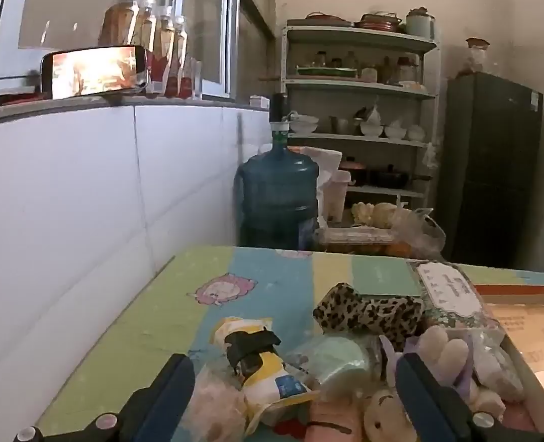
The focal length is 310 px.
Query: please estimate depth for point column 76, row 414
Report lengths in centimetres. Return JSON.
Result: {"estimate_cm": 19.9}
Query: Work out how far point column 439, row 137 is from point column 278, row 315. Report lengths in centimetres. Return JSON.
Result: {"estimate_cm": 218.1}
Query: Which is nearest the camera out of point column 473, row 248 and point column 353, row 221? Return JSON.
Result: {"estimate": "point column 353, row 221"}
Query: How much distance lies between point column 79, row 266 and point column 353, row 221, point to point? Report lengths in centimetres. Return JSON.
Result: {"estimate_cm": 136.6}
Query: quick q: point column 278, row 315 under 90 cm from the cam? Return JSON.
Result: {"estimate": true}
